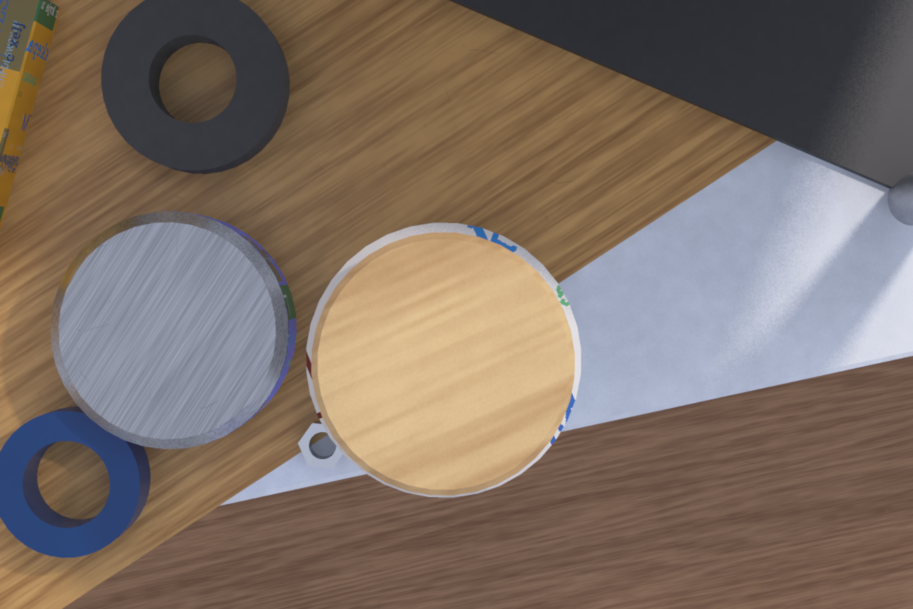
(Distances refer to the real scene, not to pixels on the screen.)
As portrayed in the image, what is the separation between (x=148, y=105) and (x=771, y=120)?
0.230 m

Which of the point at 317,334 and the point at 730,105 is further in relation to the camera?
the point at 730,105

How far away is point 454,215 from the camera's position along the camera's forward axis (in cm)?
55.5

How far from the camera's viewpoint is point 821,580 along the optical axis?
3.938 feet

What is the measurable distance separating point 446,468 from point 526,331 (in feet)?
0.150

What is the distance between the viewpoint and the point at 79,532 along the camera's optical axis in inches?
21.20

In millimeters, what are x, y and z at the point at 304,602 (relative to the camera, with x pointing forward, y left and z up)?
(1200, 124, -243)

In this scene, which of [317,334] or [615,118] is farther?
[615,118]

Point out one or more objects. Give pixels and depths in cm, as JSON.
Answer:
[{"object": "jar", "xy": [443, 360], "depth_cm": 42.4}, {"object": "can", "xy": [172, 329], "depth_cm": 52.1}]

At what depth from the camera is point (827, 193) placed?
0.555m

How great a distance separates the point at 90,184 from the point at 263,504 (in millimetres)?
677

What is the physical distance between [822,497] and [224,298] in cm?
79.4

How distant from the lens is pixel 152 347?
0.521 m

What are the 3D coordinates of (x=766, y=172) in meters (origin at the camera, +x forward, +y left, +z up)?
(0.555, -0.117, 0.050)

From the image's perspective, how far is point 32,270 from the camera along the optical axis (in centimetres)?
55.5

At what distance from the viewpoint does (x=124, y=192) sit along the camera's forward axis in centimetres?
55.5

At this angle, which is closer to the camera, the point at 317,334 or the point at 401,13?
the point at 317,334

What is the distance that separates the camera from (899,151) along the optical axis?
54.9cm
